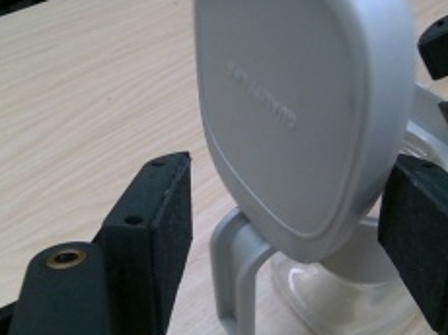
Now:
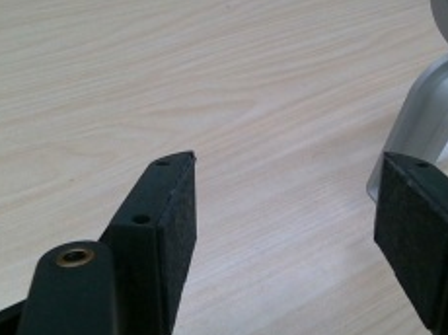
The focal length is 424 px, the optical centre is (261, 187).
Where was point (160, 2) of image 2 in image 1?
[40, 107]
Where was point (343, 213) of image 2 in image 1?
[214, 330]
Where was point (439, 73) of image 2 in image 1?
[232, 225]
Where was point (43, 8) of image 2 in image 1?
out of view
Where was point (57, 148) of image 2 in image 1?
out of view
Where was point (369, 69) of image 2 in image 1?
hidden
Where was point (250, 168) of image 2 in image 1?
hidden
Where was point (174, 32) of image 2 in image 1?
[52, 141]
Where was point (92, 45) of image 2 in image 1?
out of view
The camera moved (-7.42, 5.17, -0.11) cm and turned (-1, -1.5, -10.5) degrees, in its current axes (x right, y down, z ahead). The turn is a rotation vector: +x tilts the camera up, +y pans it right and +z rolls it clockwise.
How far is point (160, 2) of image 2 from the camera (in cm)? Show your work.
Match in image 1: (40, 107)
Lens distortion: small
With the camera's turn undone = (40, 107) rotated by (1, 1.5, 10.5) degrees = (72, 63)
Parallax in x = 72 − 160 = -88 px
Pixels from centre = 72 − 261 = -189 px
Depth = (focal length × move right − pixels from centre × move ahead) / parallax = (424 × (-7.42) − (-189) × (-0.11)) / (-88) = (-3146.08 − 20.79) / (-88) = -3166.87 / (-88) = 36.0 cm
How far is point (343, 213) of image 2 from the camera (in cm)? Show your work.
Match in image 1: (214, 330)
Lens distortion: small
With the camera's turn undone = (214, 330) rotated by (1, 1.5, 10.5) degrees = (201, 312)
Parallax in x = 201 − 343 = -142 px
Pixels from centre = 201 − 261 = -60 px
Depth = (focal length × move right − pixels from centre × move ahead) / parallax = (424 × (-7.42) − (-60) × (-0.11)) / (-142) = (-3146.08 − 6.6) / (-142) = -3152.68 / (-142) = 22.2 cm
